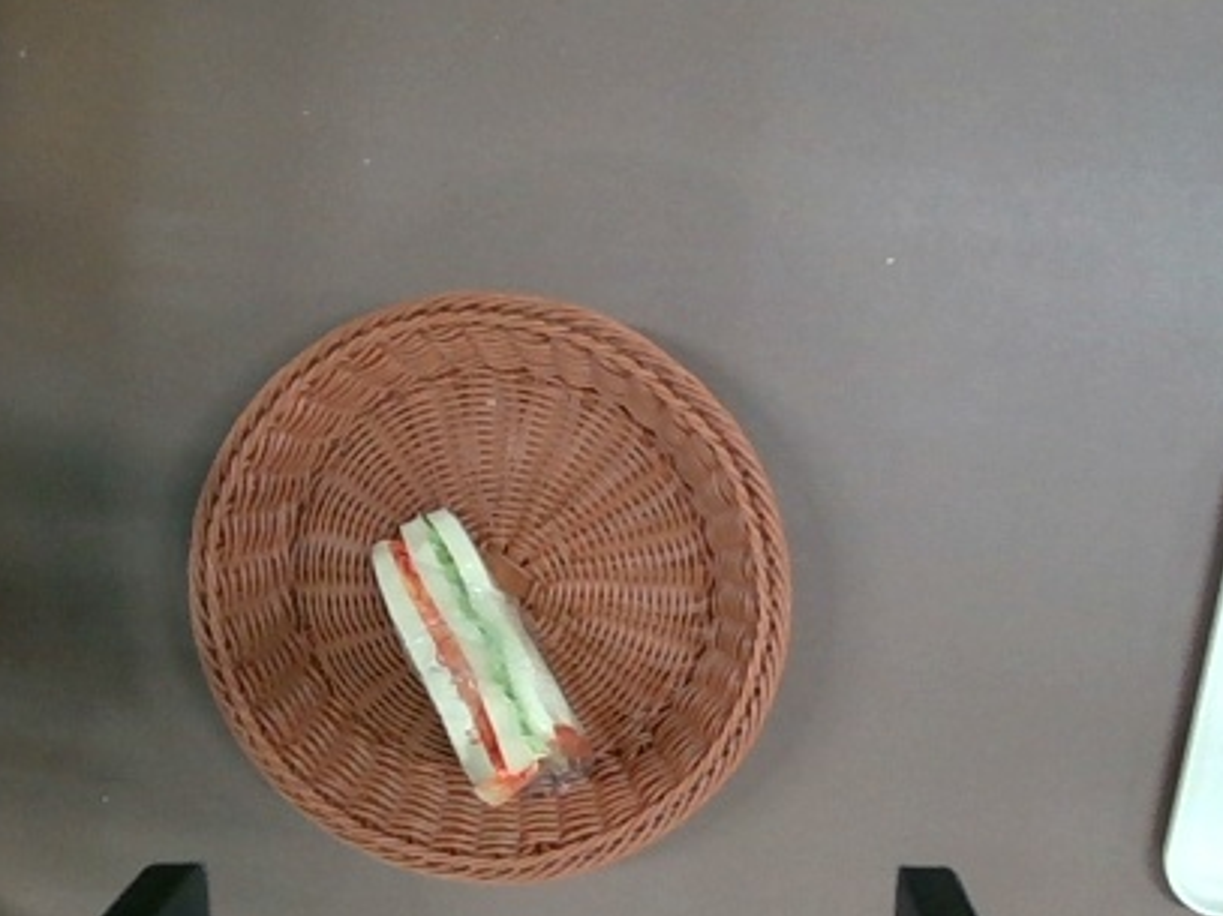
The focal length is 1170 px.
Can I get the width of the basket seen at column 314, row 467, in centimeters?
I'd estimate 29.4 cm.

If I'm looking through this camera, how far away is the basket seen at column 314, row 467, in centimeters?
Approximately 60.0 cm.

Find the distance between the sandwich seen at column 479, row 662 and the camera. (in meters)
0.533 m or so.

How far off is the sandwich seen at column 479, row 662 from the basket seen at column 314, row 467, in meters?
I get 0.148 m.

